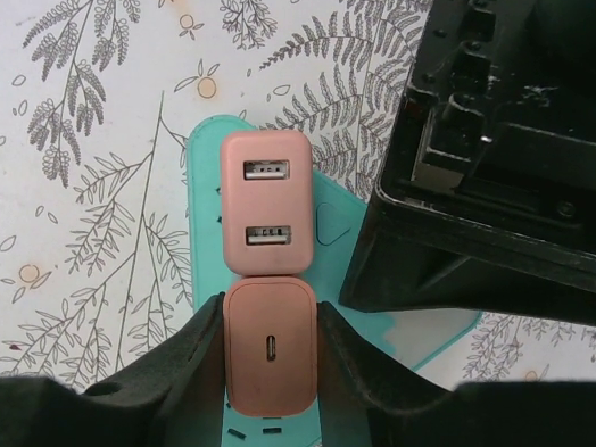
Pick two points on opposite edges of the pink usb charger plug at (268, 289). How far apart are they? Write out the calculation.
Real span ≈ 8.3 cm
Edges: (265, 131), (272, 416)
Span in pixels = √((272 - 265)² + (416 - 131)²) = 285 px
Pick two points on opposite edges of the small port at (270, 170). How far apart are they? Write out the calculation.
Real span ≈ 1.2 cm
Edges: (243, 170), (288, 170)
Span in pixels = 288 - 243 = 45 px
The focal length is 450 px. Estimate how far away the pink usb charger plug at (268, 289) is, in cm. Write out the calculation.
Depth = focal length · real span / span in pixels = 450 · 8.3 / 285 = 13.1 cm
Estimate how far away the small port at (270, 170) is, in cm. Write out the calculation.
Depth = focal length · real span / span in pixels = 450 · 1.2 / 45 = 12.0 cm
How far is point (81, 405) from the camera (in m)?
0.040
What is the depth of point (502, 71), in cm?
9.2
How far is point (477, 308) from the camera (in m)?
0.139
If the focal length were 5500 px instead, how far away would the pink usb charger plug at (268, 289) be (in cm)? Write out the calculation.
Depth = focal length · real span / span in pixels = 5500 · 8.3 / 285 = 160.2 cm
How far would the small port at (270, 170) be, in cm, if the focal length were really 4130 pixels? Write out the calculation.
Depth = focal length · real span / span in pixels = 4130 · 1.2 / 45 = 110.1 cm
